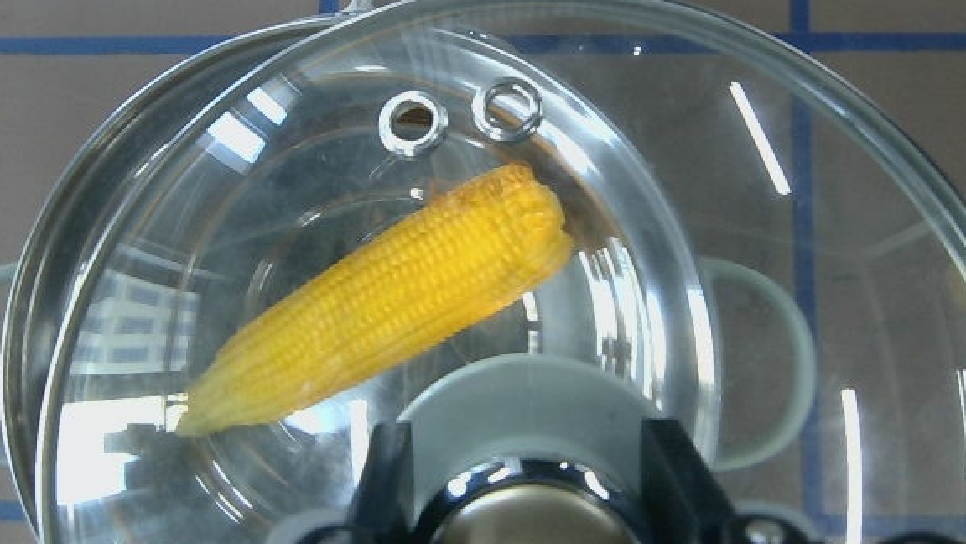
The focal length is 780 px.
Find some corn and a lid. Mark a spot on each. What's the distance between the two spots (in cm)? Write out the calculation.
Corn: at (460, 259), depth ≈ 28.3 cm
Lid: at (777, 276), depth ≈ 38.9 cm
Difference in the image plane ≈ 15.9 cm
Depth difference = 38.9 - 28.3 = 10.6 cm
Straight-line distance = sqrt(difference in the image plane^2 + depth difference^2) = sqrt(15.9^2 + 10.6^2) = 19.1 cm
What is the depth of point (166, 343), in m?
0.244
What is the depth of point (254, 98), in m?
0.233
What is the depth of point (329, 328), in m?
0.248
